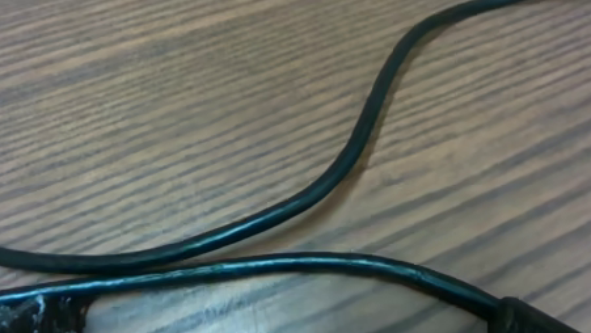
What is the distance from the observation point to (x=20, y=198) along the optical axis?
11.5 centimetres

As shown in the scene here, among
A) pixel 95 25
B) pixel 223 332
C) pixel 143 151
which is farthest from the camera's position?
pixel 95 25

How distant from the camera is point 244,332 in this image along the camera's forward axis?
0.098m

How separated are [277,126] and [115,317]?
0.066m

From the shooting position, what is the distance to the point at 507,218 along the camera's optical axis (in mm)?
113

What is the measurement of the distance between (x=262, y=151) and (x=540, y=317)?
0.077 m

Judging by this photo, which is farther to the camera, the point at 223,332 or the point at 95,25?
the point at 95,25

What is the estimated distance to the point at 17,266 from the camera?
0.341 ft

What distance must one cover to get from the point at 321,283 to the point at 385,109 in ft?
0.187

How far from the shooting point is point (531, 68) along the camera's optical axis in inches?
5.46

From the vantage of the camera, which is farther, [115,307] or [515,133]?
[515,133]

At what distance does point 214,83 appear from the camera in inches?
5.35

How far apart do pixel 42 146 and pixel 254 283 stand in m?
0.076

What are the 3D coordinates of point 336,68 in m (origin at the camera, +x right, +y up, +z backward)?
(0.013, 0.032, -0.139)

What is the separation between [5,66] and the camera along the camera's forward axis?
0.458 feet

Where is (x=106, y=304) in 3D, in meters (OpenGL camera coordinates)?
(-0.045, -0.033, -0.101)

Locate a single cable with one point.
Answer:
(261, 266)

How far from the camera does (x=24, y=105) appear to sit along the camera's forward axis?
131mm
